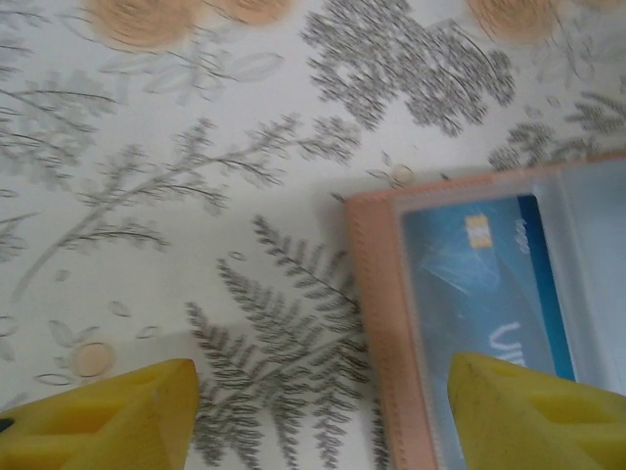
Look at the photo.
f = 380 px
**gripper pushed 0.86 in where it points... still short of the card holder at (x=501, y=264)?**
Yep

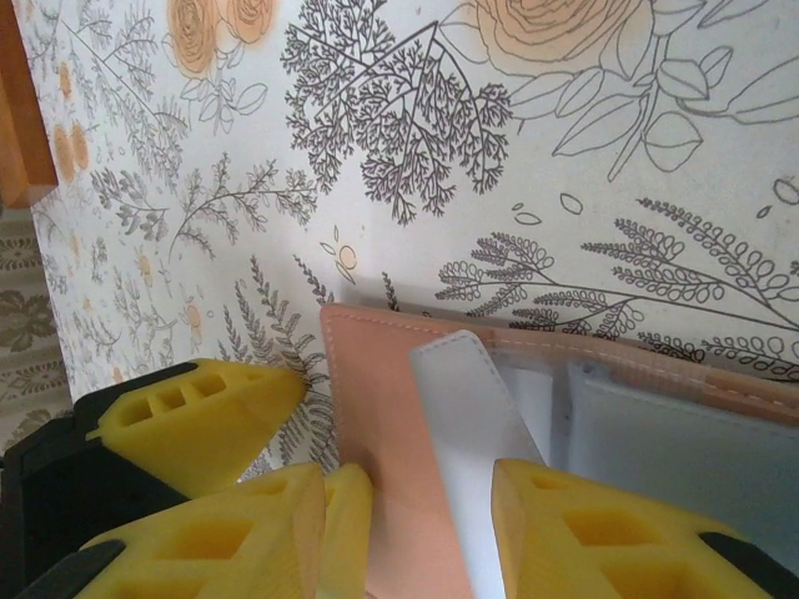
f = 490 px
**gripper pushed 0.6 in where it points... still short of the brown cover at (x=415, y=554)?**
Yep

